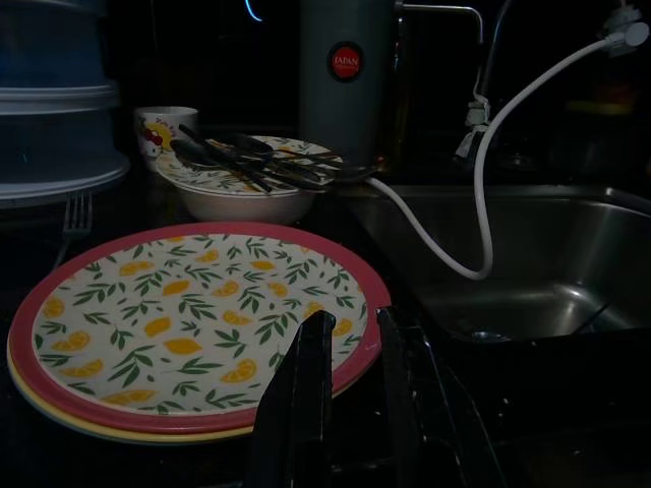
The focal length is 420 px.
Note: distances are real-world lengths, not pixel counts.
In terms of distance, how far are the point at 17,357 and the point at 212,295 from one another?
0.11m

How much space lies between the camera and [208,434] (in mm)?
170

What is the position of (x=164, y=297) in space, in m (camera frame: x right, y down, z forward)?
(-0.107, 0.035, 0.266)

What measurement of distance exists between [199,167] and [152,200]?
0.270 feet

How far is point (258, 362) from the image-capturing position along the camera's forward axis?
22.0 centimetres

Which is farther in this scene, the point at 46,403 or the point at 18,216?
the point at 18,216

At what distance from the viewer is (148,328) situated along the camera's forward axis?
236mm

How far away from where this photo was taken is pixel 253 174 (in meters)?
0.40

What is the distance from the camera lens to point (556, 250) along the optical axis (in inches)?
28.27

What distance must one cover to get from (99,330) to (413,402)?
0.21m

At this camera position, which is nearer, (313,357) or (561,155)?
(313,357)

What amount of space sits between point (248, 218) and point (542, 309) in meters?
0.57

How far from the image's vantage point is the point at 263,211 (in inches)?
14.42

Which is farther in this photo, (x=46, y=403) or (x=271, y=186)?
(x=271, y=186)

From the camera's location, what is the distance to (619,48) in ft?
1.80

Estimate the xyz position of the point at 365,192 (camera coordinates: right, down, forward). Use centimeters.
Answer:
(5.2, -7.5, 61.5)

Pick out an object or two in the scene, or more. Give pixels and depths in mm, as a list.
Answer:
- plate [194,325]: 242 mm

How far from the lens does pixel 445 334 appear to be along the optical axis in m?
0.28
